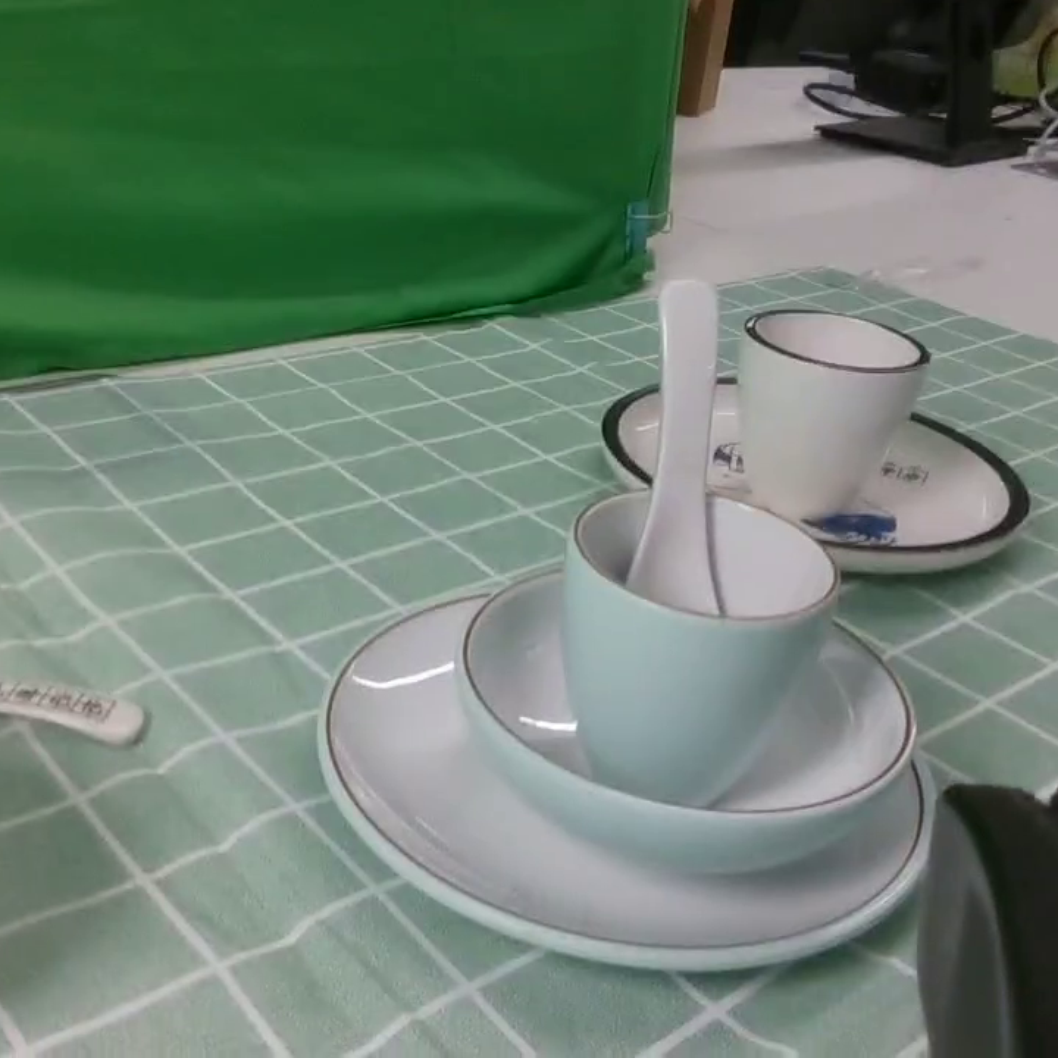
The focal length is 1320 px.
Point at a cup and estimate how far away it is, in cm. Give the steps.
Position in the image: (684, 678)
Opposite edges: (561, 624), (807, 671)
Span in pixels = √((807 - 561)² + (671 - 624)²) = 250 px
True span ≈ 6.7 cm
Depth = focal length · true span / span in pixels = 1320 · 6.7 / 250 = 35.4 cm
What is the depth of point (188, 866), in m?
0.353
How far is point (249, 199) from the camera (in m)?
0.669
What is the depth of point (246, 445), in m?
0.596
